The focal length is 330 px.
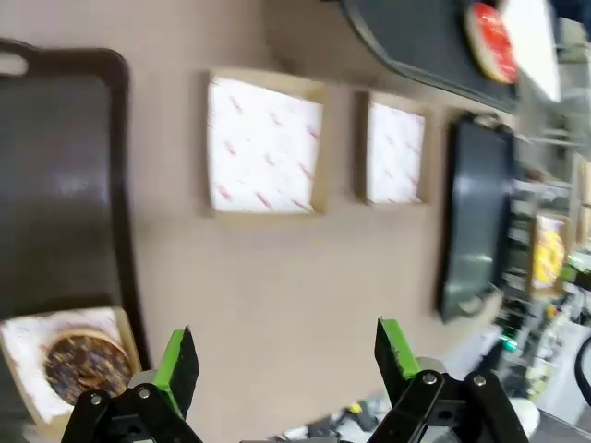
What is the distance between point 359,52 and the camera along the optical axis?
0.388 metres

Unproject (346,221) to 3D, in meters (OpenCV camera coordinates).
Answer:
(0.065, -0.005, 0.423)

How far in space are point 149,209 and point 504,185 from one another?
0.708 meters

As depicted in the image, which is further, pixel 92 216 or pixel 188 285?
pixel 188 285

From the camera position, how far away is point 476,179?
57.1 centimetres

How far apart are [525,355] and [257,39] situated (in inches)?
104.22

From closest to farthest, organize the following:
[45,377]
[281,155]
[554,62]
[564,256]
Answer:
[45,377], [281,155], [564,256], [554,62]

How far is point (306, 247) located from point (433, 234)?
0.840 ft

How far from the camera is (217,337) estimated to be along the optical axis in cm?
35.6

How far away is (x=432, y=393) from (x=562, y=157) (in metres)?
4.076

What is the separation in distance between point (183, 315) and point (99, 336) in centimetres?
9.6

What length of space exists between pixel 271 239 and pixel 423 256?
0.286 m

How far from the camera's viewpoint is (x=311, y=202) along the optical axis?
38.8 cm

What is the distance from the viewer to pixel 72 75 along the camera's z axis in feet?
0.744

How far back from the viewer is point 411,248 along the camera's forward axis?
0.504 metres

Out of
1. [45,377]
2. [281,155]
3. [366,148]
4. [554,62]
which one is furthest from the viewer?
[554,62]

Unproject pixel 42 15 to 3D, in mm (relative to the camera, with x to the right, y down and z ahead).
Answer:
(-233, -195, 196)

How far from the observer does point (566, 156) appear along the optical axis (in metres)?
2.764

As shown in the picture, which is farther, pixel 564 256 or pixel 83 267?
pixel 564 256

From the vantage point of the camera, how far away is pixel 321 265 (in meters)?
0.414

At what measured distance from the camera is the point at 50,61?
0.665ft

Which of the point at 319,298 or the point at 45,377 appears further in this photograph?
the point at 319,298

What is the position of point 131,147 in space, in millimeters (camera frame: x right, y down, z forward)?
(-150, -72, 275)
